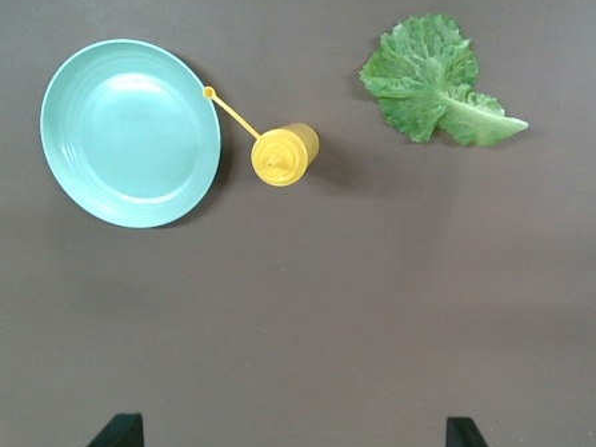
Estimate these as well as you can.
Prompt: For someone facing the camera, would it be right to tell them the ruffled green lettuce leaf is on their right compared to the yellow mustard bottle @ x=283, y=154?
Response: No.

Prompt: If something is placed just right of the yellow mustard bottle @ x=283, y=154 in the picture, is it on the side of the yellow mustard bottle @ x=283, y=154 that faces the ruffled green lettuce leaf?
Response: Yes.

Prompt: From the middle of the image, which direction, right or left, should a sideways sweep go so that it reaches the border having never met the mint green plate @ x=131, y=134?
Response: Right.

